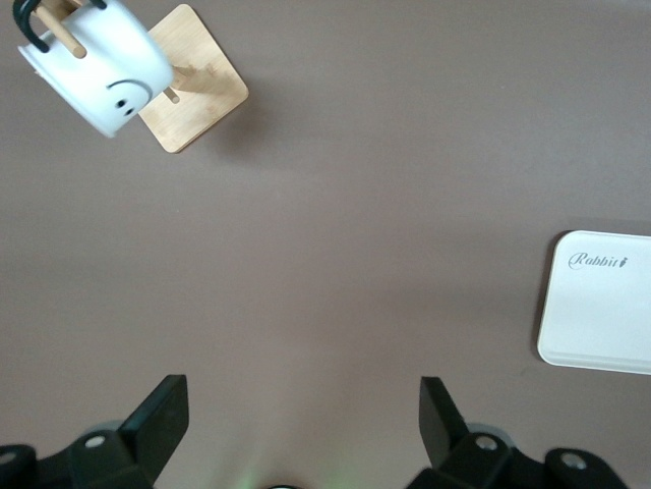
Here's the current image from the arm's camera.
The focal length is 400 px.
(1) To center the cup at pixel x=100, y=63 on the gripper's axis, what sideways and vertical motion is required?
A) 0.166 m to the left, 0.192 m down
B) 0.166 m to the right, 0.192 m down
C) 0.166 m to the left, 0.192 m up
D) 0.166 m to the right, 0.192 m up
Solution: C) 0.166 m to the left, 0.192 m up
(2) What's the along-axis gap between the gripper tips and the cup at pixel x=100, y=63?
A) 0.053 m
B) 0.153 m
C) 0.259 m
D) 0.090 m
Solution: B) 0.153 m
